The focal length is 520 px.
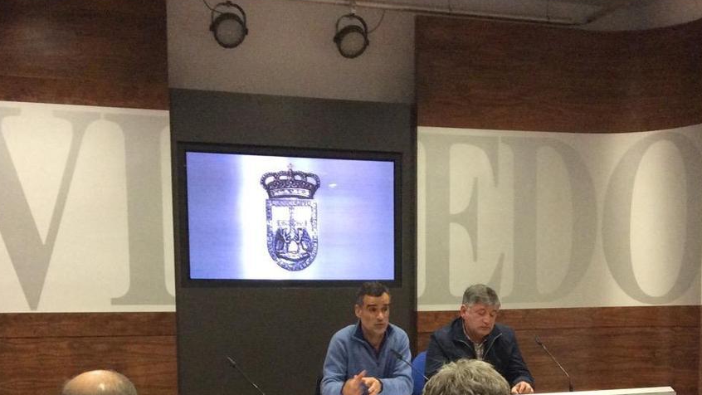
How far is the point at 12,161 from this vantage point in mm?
3002

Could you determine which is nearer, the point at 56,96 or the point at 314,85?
the point at 56,96

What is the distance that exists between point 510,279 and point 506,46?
166 centimetres

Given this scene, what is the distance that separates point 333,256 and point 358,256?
175mm

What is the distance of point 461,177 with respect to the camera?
144 inches

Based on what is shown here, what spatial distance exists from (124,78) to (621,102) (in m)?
3.45

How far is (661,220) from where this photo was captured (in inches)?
148

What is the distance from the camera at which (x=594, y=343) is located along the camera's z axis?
379 cm

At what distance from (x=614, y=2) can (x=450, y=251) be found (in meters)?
2.33

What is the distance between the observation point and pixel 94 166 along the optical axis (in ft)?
10.2

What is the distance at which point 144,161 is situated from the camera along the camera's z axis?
319cm

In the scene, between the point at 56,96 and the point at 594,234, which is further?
the point at 594,234

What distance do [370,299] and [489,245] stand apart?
1.58m

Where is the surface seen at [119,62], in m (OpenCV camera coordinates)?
(-1.39, -0.81, 3.15)

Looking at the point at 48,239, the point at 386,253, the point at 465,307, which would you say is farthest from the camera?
the point at 386,253

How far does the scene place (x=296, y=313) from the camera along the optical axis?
348 centimetres

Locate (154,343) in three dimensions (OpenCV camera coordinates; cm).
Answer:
(-119, 88, 317)

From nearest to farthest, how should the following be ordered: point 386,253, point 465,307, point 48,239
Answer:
point 465,307
point 48,239
point 386,253

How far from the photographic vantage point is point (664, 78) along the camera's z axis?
3.71 metres

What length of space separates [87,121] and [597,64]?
3.51 m

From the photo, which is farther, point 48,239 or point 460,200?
point 460,200

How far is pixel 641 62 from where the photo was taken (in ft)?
12.4

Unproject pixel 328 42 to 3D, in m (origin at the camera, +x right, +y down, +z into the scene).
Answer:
(-0.16, -1.10, 3.70)
